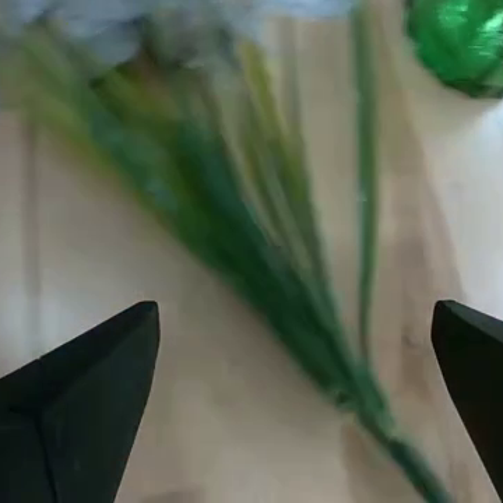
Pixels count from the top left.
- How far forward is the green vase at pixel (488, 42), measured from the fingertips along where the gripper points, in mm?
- 77 millimeters
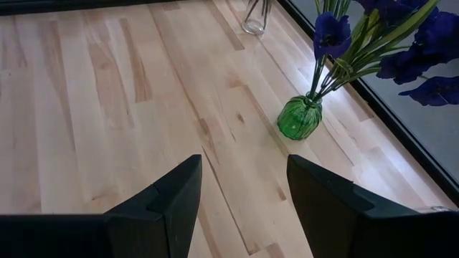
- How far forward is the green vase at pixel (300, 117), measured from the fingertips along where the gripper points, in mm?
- 259 millimeters
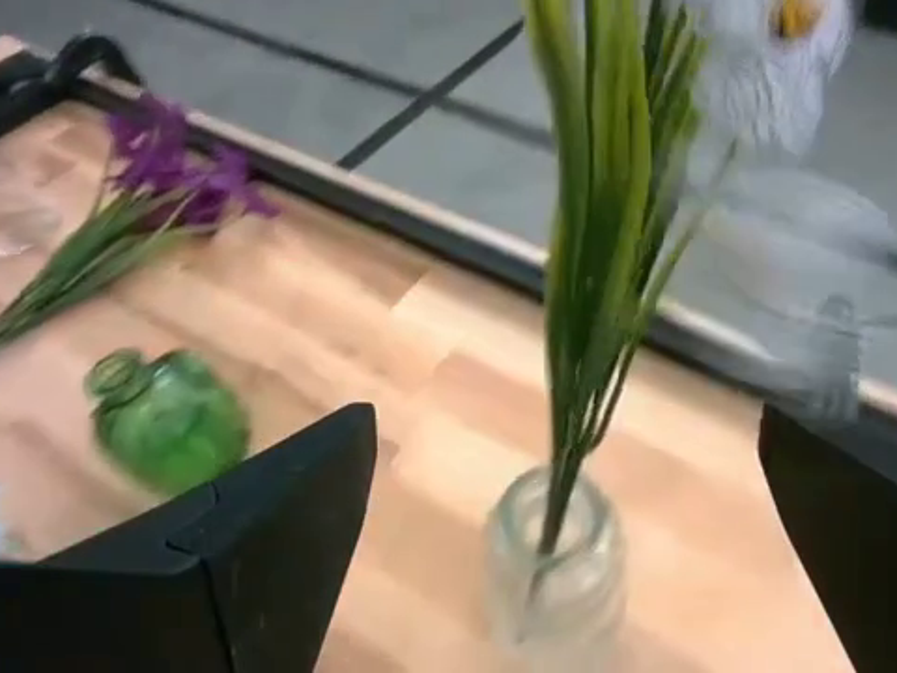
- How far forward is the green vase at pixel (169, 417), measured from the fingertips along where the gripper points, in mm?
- 170 millimeters
